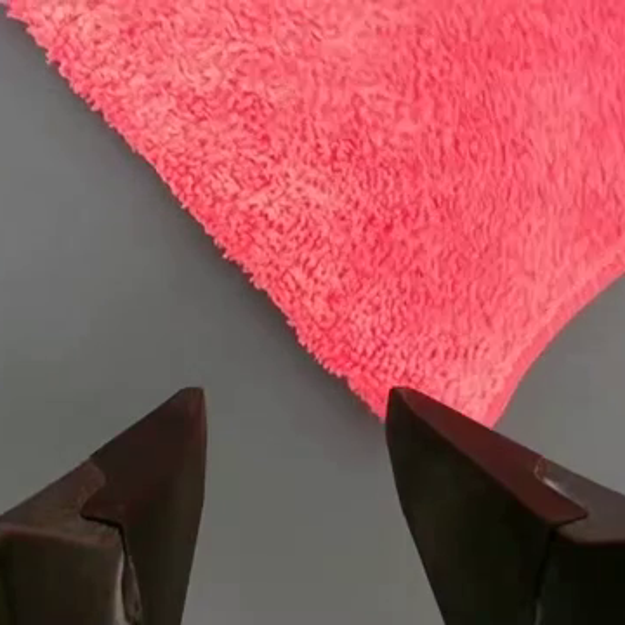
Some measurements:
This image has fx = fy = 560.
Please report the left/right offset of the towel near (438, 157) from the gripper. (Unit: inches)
1.6 in to the right
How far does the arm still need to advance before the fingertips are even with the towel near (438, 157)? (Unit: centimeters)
Around 5.7 cm
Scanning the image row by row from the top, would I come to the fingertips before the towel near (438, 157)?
No
